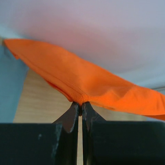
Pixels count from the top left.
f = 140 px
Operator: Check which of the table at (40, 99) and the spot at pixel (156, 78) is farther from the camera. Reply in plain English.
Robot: It would be the spot at pixel (156, 78).
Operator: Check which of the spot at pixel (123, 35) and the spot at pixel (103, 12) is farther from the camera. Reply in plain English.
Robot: It would be the spot at pixel (123, 35).
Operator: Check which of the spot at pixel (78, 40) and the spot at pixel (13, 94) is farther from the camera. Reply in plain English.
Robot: It would be the spot at pixel (78, 40).
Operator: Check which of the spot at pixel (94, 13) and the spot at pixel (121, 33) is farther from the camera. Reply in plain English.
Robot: It would be the spot at pixel (121, 33).
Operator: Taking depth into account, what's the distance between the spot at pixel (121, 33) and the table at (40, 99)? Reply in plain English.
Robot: approx 34.5 centimetres
